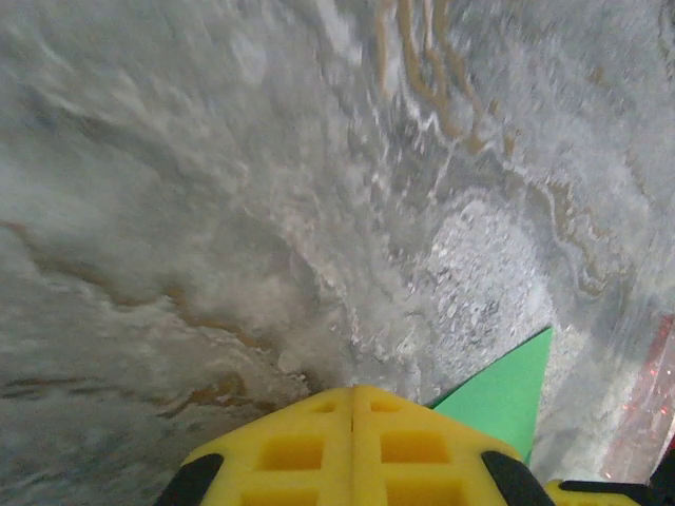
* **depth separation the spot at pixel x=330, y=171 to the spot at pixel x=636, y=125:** 8.0 centimetres
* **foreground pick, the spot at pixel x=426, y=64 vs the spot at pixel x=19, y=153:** The spot at pixel x=19, y=153
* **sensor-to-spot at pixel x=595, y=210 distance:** 15.5 centimetres
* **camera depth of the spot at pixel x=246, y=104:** 6.5 centimetres
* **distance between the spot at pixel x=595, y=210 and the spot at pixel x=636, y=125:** 3.7 centimetres
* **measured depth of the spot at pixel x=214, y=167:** 6.4 centimetres
